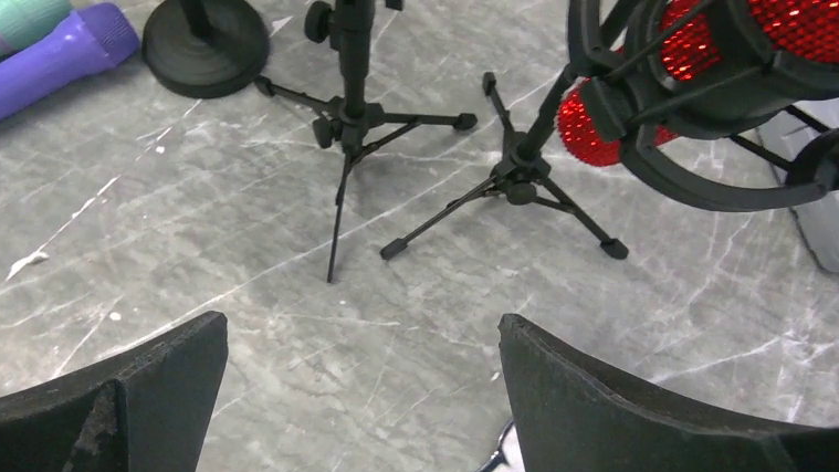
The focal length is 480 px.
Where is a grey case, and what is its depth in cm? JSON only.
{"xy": [785, 133], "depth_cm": 41.1}
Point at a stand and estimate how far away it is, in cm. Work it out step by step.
Location: (206, 38)
Opposite edges: (143, 49), (269, 49)
Apparent size = 269 - 143 = 126 px
Physical size ≈ 10.8 cm
Distance from the camera = focal length * physical size / apparent size = 480 * 10.8 / 126 = 41.1 cm
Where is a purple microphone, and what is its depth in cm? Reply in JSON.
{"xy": [92, 41], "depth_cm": 38.0}
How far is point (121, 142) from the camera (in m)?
0.40
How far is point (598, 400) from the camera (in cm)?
8.0
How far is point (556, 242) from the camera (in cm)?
40.0
